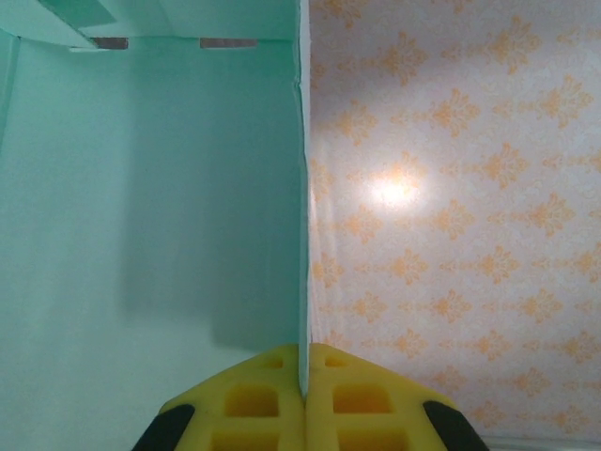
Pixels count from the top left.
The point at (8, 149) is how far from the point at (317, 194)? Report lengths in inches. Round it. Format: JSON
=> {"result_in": 17}
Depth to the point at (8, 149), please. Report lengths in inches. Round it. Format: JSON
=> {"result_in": 5}
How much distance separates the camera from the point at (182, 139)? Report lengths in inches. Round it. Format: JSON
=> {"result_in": 5}
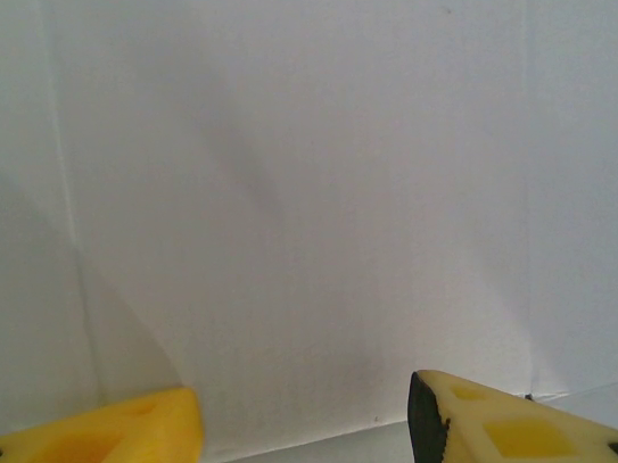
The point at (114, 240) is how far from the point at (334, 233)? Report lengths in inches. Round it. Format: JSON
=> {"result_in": 2}
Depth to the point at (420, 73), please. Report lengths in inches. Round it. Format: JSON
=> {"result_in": 4}
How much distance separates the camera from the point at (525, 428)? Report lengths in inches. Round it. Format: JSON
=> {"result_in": 3}
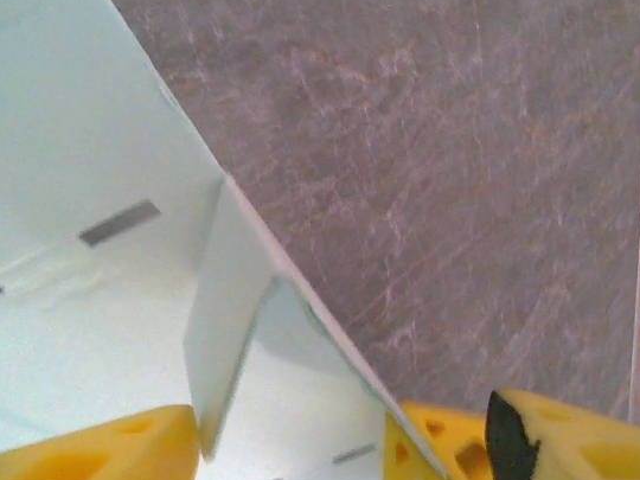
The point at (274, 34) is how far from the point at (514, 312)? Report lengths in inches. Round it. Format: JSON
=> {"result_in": 10}
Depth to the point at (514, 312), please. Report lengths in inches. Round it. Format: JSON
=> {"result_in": 14}
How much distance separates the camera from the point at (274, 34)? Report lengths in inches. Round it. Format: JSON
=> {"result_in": 8}
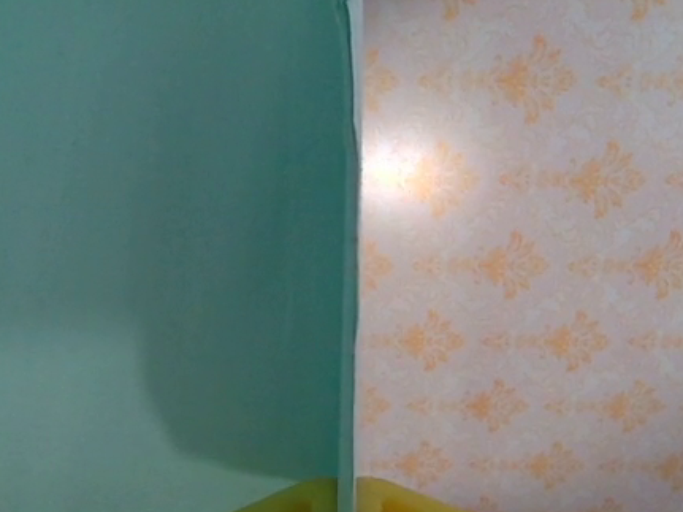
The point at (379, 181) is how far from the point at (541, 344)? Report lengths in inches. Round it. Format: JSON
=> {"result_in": 8}
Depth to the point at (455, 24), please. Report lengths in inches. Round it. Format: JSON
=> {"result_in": 16}
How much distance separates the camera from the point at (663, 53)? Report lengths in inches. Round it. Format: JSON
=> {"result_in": 16}
